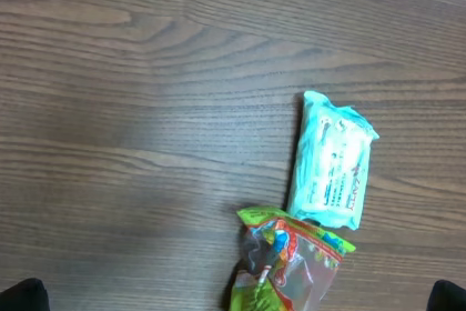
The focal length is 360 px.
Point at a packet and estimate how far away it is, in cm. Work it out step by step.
Pixel: (331, 176)
Edges: (325, 226), (342, 106)
Span in the image = sqrt((342 - 325)**2 + (226 - 106)**2) = 121 px
Physical span ~ 11.5 cm
Depth = focal length * physical span / span in the image = 360 * 11.5 / 121 = 34.2 cm
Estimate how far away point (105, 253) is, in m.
0.33
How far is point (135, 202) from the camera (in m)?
0.34
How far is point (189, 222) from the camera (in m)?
0.35
